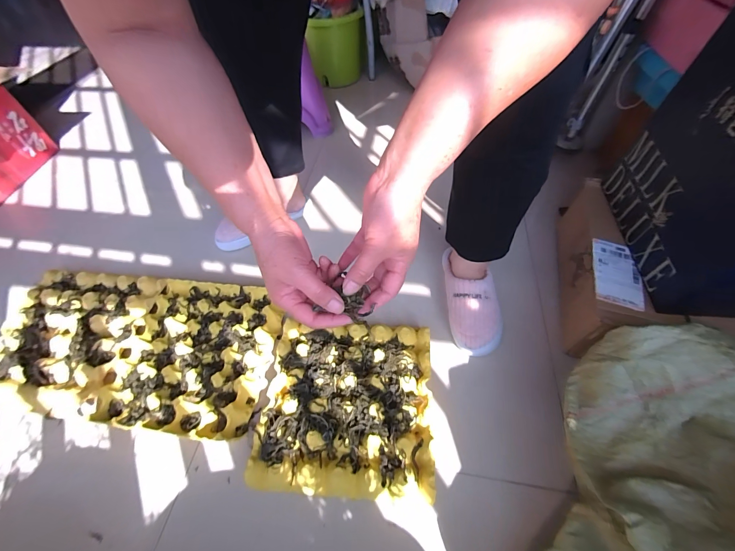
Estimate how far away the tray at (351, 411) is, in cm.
52.8
